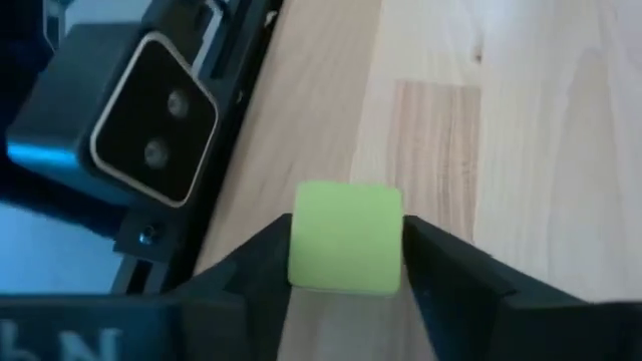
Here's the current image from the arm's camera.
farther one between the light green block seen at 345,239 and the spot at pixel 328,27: the spot at pixel 328,27
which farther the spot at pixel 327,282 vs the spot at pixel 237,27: the spot at pixel 237,27
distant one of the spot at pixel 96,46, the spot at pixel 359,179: the spot at pixel 359,179
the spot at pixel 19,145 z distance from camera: 7.7cm
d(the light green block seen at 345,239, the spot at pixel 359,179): 4.3cm
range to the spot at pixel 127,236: 11.3cm
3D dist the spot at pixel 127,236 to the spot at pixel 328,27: 12.3cm
